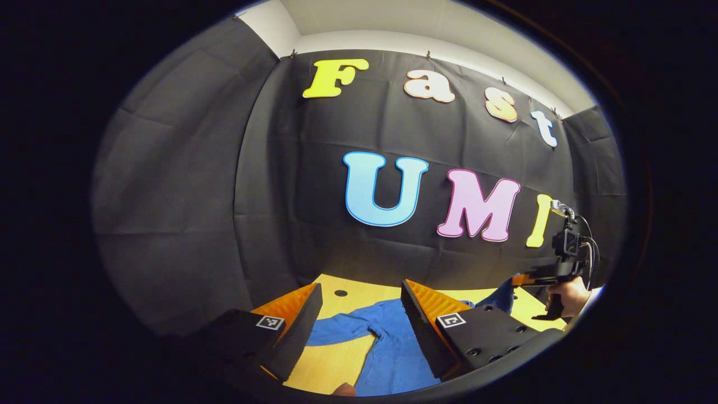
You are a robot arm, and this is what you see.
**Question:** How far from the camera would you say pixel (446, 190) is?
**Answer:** 62 cm

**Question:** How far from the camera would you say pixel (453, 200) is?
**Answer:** 62 cm

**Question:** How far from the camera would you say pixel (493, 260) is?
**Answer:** 64 cm

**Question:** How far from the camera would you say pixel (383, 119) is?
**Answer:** 59 cm

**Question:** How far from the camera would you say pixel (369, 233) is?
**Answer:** 70 cm

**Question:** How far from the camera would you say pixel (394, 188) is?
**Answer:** 64 cm

